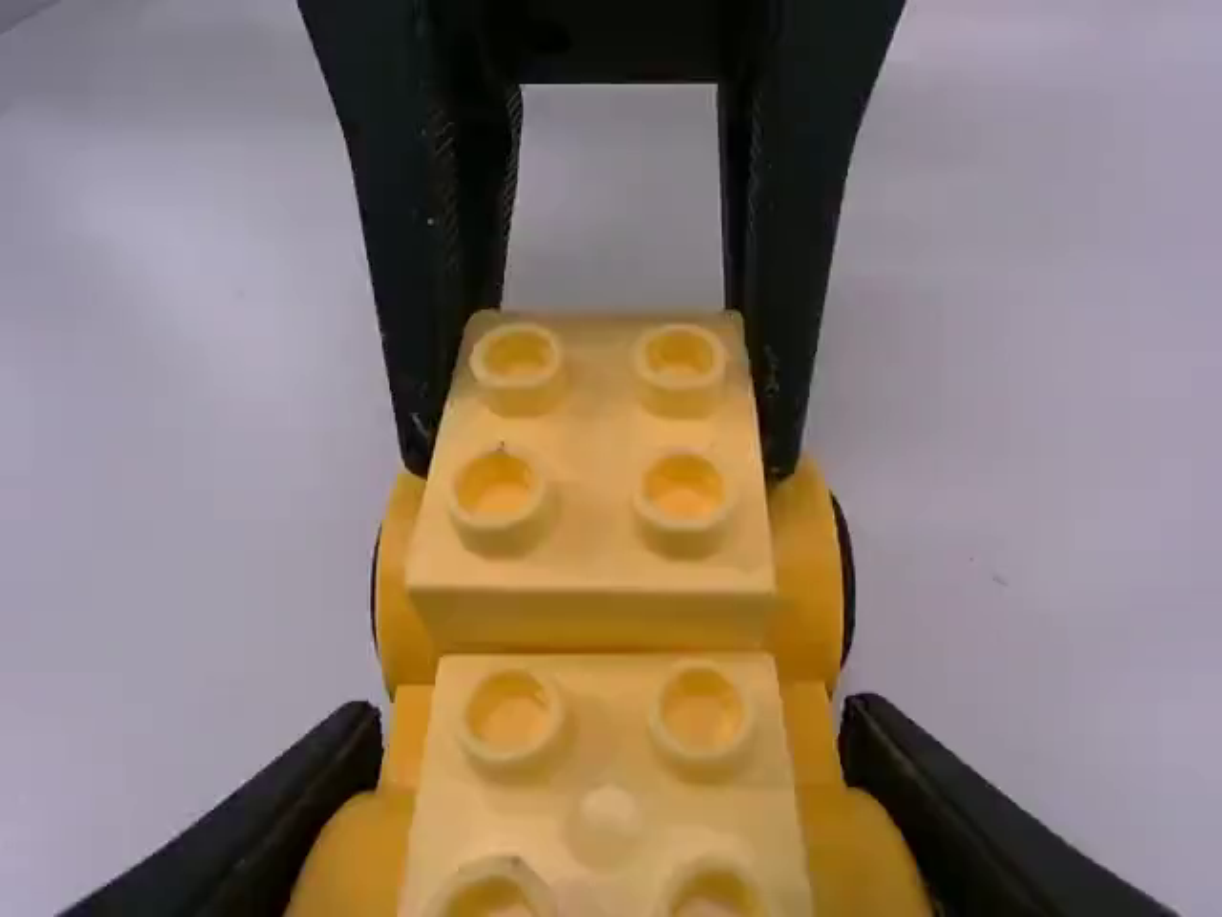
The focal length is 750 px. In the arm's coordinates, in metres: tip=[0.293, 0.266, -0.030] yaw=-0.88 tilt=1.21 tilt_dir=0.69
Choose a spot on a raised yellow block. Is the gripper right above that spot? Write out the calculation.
Raised yellow block: at (596, 553)
Where the gripper would land: (618, 742)
Gap right in the image ≈ -0.001 m
Gap up in the image ≈ 0.002 m
Image right, in the arm's axes = (cos(yaw), sin(yaw)) = (cos(-0.88), sin(-0.88)) = (0.637, -0.771)
Image up, in the arm's axes = (-sin(yaw), cos(yaw)) = (0.771, 0.637)
Move = gap right * image right + gap up * image up = -0.001 * (0.637, -0.771) + 0.002 * (0.771, 0.637) = (0.001, 0.002) m
New position = tip + move = (0.293, 0.266) + (0.001, 0.002) = (0.294, 0.268) m
Distance to move = sqrt(0.001^2 + 0.002^2) = 0.002 m
Lined up (within 0.02 m)? 0.002 < 0.02, so yes
